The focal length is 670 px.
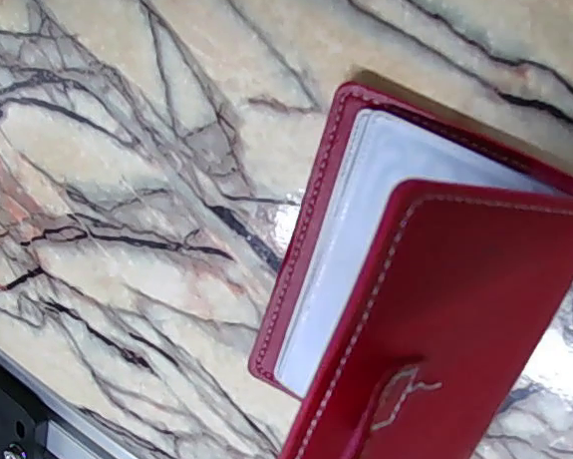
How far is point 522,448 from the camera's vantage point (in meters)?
0.19

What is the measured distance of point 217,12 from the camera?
0.668ft

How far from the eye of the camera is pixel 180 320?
0.24 metres

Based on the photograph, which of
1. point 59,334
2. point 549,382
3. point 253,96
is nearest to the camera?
point 549,382

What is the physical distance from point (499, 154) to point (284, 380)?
0.345ft

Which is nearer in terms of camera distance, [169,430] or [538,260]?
[538,260]

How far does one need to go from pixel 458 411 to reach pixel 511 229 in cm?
5.2

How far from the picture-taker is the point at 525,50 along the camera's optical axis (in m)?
0.16

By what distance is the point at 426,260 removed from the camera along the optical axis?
12.6 cm

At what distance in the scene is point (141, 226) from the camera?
242 mm

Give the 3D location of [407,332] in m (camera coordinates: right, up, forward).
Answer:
(0.025, -0.021, 0.134)

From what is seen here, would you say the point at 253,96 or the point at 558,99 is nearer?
the point at 558,99

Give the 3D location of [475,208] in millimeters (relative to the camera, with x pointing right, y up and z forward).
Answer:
(37, 4, 126)

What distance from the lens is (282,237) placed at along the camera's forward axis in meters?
0.21

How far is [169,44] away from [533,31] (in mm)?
118

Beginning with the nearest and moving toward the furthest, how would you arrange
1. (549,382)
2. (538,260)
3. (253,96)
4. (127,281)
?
(538,260), (549,382), (253,96), (127,281)

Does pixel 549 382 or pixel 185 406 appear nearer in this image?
pixel 549 382

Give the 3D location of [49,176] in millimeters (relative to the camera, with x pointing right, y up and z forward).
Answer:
(-96, 22, 260)

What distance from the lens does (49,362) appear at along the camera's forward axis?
0.29 metres

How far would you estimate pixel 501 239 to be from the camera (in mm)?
135

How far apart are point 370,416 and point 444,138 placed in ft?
0.25

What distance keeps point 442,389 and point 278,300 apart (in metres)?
0.08
